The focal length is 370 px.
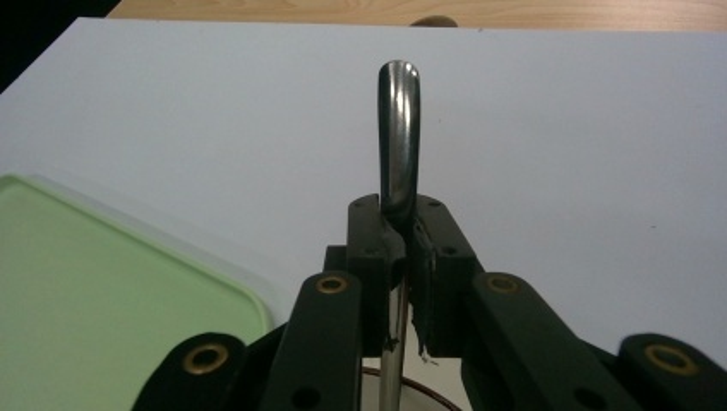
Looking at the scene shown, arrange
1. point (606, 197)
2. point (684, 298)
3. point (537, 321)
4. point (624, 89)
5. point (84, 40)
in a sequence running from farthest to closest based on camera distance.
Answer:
point (84, 40), point (624, 89), point (606, 197), point (684, 298), point (537, 321)

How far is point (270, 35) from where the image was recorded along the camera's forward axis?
359 millimetres

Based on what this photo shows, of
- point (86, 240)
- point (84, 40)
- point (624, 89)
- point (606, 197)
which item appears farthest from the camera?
point (84, 40)

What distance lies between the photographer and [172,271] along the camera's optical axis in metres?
0.25

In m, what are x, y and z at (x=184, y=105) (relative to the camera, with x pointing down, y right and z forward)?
(-0.093, -0.166, 0.346)

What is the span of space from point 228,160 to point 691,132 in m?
0.29

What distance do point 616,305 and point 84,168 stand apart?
1.390ft

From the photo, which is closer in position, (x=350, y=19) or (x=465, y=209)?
(x=465, y=209)

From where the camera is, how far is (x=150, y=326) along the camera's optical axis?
23.3 centimetres

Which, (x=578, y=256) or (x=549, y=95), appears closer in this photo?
(x=578, y=256)

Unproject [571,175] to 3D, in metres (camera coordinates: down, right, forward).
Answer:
(-0.016, 0.113, 0.200)

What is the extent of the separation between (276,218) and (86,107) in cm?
31.2

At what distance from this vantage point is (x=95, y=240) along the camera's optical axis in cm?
28.8

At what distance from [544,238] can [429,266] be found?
135mm

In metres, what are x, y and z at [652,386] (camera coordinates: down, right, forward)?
(0.025, 0.040, 0.052)

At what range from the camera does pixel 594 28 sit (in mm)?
261

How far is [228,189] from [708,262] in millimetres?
278

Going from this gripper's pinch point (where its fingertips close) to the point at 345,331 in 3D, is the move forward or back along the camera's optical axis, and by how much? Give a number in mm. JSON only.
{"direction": "back", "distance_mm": 54}

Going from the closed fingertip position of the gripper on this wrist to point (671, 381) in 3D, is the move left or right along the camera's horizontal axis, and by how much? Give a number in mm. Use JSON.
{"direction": "right", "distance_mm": 33}

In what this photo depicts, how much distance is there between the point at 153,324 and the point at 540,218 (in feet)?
0.78

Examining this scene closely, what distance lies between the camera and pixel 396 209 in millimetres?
95

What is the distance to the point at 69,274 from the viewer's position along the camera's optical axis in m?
0.28

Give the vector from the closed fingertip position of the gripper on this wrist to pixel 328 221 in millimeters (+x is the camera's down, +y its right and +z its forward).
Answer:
(4, -30, 122)

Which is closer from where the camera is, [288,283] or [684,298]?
[684,298]

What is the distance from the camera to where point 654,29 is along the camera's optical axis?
246 millimetres

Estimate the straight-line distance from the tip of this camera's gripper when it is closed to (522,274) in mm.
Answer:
104

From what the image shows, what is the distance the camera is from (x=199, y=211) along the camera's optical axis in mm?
273
